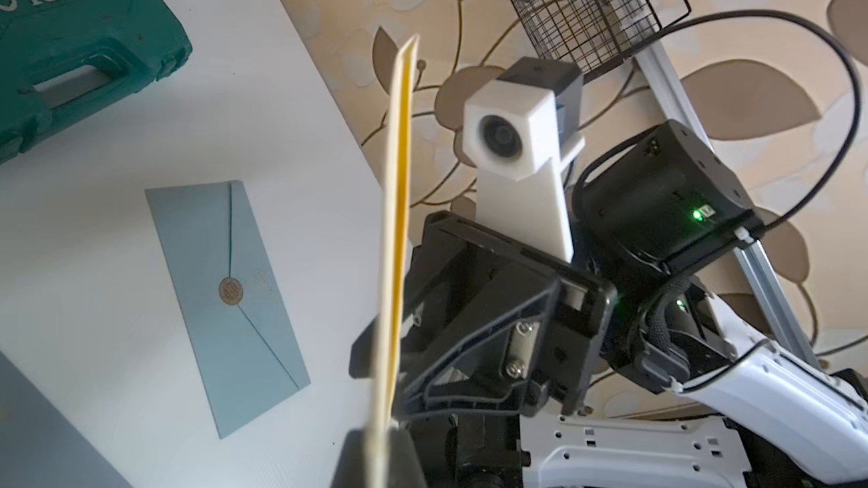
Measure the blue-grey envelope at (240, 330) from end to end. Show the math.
Real size ≈ 21.7 cm
Edge pixels: (196, 186), (265, 410)
Apparent size = √((265 − 196)² + (410 − 186)²) = 234 px
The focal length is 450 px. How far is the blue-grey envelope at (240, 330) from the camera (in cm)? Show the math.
Depth = focal length × real size / apparent size = 450 × 21.7 / 234 = 41.7 cm
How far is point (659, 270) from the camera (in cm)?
26.3
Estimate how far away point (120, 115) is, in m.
0.424
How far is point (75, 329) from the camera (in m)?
0.331
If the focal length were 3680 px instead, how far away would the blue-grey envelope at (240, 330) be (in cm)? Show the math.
Depth = focal length × real size / apparent size = 3680 × 21.7 / 234 = 341.3 cm
